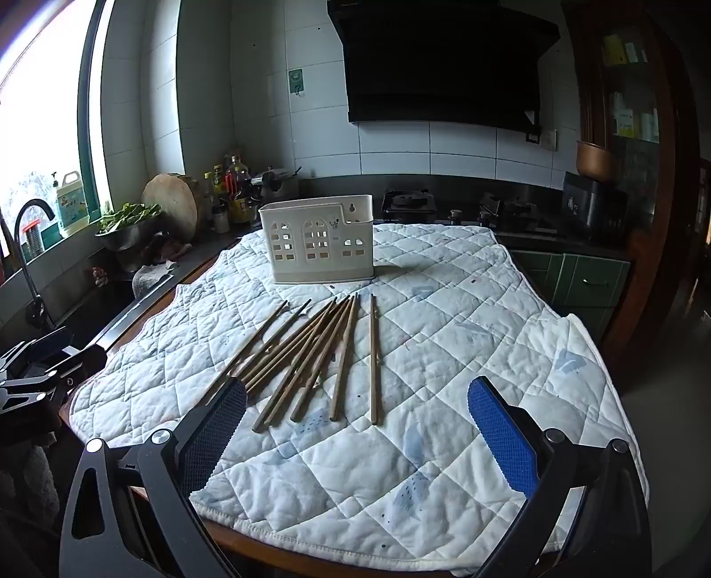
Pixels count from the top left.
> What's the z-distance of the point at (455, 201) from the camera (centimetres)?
115.4 cm
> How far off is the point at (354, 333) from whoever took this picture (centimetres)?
36.2 cm
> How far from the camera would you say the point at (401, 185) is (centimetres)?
118.5 cm
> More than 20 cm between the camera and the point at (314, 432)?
yes
